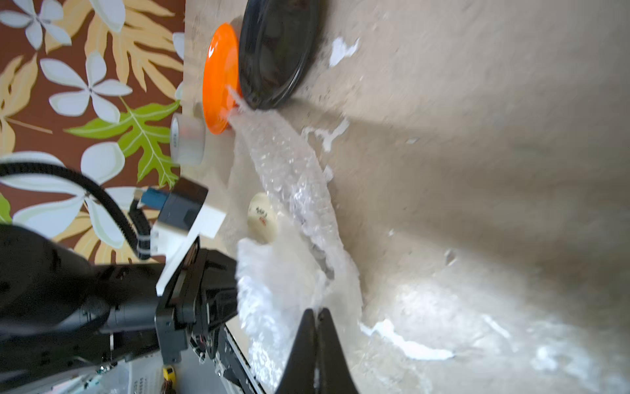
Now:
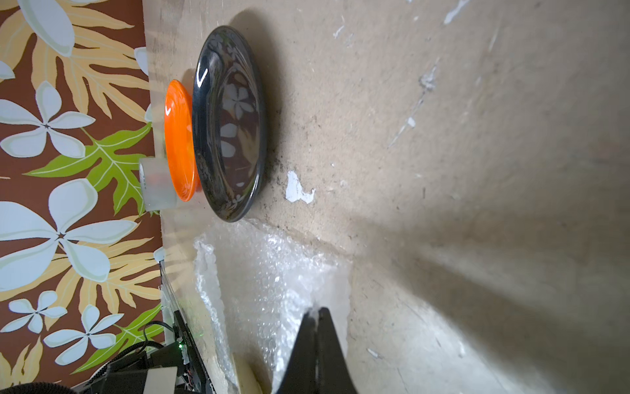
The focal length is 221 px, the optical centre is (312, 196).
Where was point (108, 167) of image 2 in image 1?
[137, 136]
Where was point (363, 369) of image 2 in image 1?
[403, 164]
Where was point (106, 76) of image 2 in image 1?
[147, 54]
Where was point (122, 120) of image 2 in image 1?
[155, 95]
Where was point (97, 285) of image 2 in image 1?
[113, 250]
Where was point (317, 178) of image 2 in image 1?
[362, 26]
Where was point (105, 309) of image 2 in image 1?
hidden
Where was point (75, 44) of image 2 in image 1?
[125, 23]
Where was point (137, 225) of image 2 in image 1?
hidden
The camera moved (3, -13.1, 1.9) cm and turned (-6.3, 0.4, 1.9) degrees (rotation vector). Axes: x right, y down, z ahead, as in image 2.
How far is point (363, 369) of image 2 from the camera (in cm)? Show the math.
In image 1: (403, 164)
Lens distortion: small, but non-square pixels can throw off triangulation
Estimated depth ≈ 12.7 cm
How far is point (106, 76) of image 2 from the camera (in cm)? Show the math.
In image 1: (147, 54)
Lens distortion: small, but non-square pixels can throw off triangulation
Estimated depth ≈ 50.6 cm
